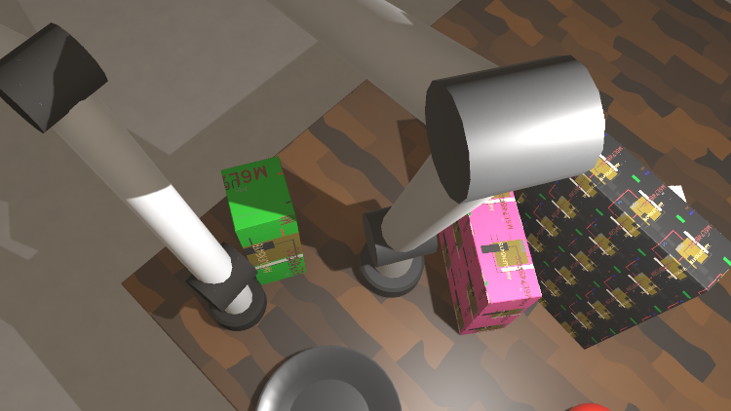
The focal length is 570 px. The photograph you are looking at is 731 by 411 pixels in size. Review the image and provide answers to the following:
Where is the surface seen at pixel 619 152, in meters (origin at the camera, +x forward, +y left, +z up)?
(0.550, -0.248, 0.052)

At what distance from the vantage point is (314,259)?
0.793 metres

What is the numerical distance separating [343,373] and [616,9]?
31.15 inches

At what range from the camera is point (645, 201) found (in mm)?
529

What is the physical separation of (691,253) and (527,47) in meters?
0.552

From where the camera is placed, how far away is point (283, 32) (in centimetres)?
175.1

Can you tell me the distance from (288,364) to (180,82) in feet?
3.883

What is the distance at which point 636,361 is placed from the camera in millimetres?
751

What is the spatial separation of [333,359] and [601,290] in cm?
33.3

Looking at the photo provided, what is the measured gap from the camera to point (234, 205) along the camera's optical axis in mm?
602

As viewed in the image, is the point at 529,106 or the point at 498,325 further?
the point at 498,325

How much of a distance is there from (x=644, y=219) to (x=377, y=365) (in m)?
0.363

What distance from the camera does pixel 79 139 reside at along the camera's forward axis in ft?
1.427

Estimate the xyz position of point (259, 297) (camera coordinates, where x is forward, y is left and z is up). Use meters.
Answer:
(0.733, 0.135, -0.117)

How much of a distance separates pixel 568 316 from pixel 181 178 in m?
1.121

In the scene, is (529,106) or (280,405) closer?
(529,106)

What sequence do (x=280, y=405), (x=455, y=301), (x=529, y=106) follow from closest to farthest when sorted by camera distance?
(x=529, y=106) → (x=280, y=405) → (x=455, y=301)

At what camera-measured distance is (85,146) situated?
44.1cm

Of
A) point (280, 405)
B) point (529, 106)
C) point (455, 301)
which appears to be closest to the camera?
point (529, 106)

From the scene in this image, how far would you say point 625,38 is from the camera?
97.9 centimetres

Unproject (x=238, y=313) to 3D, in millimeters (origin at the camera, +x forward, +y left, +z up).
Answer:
(722, 160, -135)

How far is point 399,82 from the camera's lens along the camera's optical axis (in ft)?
1.102
